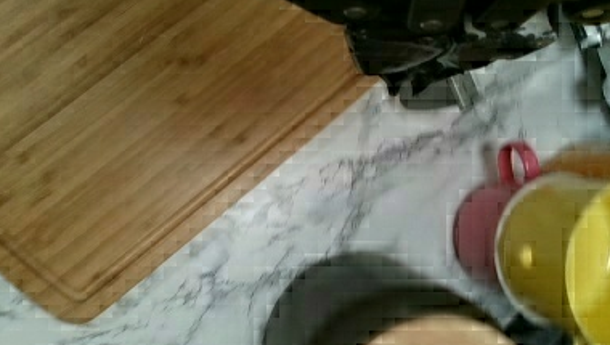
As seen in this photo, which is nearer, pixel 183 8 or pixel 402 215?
pixel 183 8

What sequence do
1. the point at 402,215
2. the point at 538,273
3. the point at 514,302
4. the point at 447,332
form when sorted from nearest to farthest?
1. the point at 447,332
2. the point at 538,273
3. the point at 514,302
4. the point at 402,215

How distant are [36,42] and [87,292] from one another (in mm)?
193

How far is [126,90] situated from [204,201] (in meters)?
0.104

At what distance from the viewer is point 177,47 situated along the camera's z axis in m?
0.389

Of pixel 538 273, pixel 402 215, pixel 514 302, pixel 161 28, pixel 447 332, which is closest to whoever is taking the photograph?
pixel 447 332

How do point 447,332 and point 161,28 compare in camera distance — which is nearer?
point 447,332

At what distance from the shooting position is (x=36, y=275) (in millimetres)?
382

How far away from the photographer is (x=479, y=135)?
0.443 m

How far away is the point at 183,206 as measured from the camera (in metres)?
0.395

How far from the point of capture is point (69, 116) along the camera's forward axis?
1.245 ft

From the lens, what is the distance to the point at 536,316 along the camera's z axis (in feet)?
1.111

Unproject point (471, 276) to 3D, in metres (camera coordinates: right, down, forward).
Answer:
(0.149, 0.094, 0.442)

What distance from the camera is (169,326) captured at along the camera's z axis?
40.7cm

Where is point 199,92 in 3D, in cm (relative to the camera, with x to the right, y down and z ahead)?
(-8.2, -6.3, 39.2)

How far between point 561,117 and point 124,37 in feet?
1.263

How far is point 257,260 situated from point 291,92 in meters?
0.142

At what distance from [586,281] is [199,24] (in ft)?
1.133

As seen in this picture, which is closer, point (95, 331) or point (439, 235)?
point (95, 331)

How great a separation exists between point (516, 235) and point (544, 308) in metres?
0.051

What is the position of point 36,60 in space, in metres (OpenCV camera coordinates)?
(-0.200, -0.084, 0.375)

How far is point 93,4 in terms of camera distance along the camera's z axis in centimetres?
38.0

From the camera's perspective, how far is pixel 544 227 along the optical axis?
316mm
